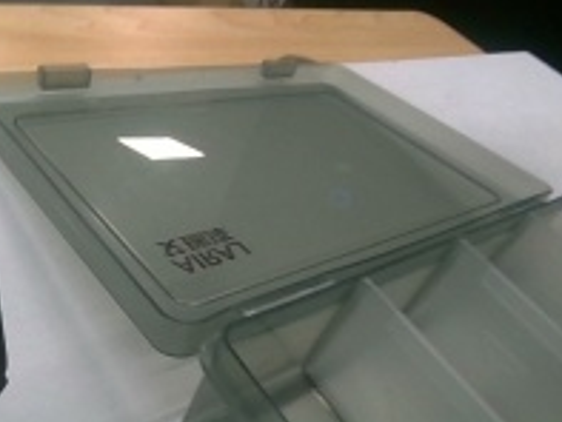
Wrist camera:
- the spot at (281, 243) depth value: 8.9 in
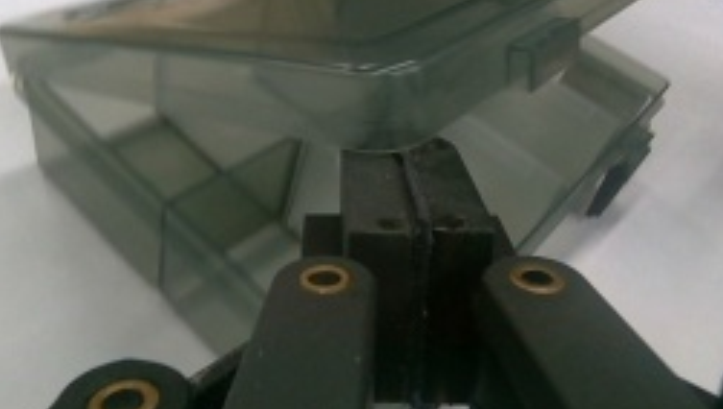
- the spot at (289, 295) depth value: 2.8 in
